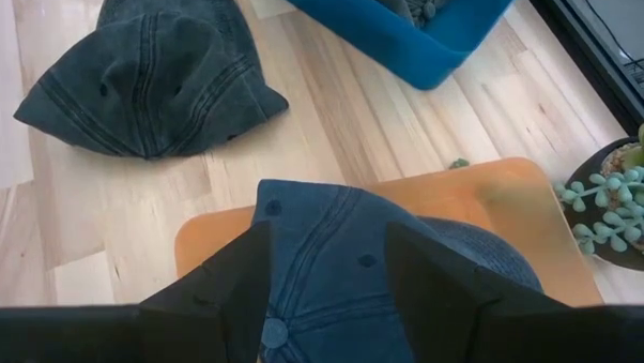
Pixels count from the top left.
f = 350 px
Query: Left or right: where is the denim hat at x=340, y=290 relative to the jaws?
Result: right
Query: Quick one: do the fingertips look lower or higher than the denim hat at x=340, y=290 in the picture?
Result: higher
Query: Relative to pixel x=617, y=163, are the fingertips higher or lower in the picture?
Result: lower
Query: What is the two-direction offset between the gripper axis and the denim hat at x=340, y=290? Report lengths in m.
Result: right 0.012 m and down 0.074 m
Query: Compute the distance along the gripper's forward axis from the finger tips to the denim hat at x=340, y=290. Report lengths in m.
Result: 0.067 m
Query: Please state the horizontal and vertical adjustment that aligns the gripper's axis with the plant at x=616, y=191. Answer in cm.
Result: right 20.2 cm and down 3.4 cm
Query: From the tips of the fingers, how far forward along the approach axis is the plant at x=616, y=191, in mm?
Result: 118 mm
